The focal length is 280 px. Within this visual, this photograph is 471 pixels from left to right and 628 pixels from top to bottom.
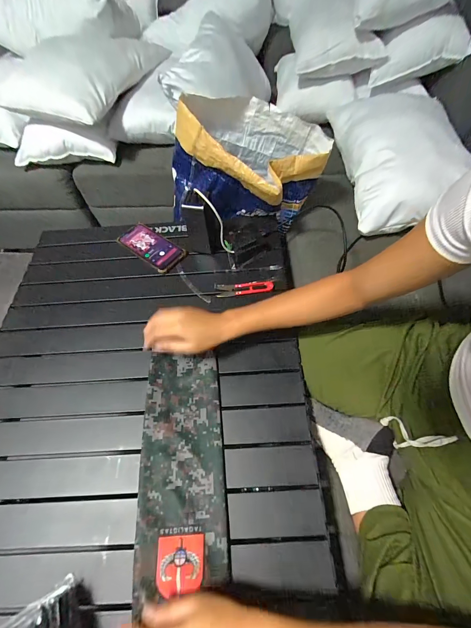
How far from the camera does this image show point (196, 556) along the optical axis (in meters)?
0.360

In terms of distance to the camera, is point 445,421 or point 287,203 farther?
point 287,203

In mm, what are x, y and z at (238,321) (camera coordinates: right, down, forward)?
(5, 13, 450)

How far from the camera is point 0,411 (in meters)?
0.477

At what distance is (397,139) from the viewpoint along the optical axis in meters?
0.690

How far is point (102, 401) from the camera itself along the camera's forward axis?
48.4 centimetres

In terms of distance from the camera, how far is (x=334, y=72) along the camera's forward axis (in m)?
0.826

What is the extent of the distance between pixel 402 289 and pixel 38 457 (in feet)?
1.953

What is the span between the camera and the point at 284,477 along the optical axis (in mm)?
413

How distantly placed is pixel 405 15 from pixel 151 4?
0.888 m

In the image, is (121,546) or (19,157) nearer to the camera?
(121,546)

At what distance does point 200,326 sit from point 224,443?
0.609ft

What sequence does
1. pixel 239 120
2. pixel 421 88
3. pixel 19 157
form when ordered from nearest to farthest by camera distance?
pixel 239 120 < pixel 421 88 < pixel 19 157

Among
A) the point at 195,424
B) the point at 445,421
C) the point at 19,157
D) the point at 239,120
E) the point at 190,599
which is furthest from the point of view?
the point at 19,157

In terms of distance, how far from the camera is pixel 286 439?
439 millimetres

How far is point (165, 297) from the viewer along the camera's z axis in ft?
1.941

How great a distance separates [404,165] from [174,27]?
100.1 centimetres

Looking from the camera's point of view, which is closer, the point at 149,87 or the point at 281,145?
the point at 281,145

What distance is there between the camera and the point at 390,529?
0.385 metres

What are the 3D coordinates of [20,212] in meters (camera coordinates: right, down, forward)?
(-0.828, -0.392, 1.077)

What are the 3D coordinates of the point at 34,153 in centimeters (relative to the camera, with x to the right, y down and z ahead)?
(-63.9, -51.1, 88.9)

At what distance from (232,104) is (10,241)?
115.3 centimetres

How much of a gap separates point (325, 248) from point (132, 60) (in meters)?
0.867
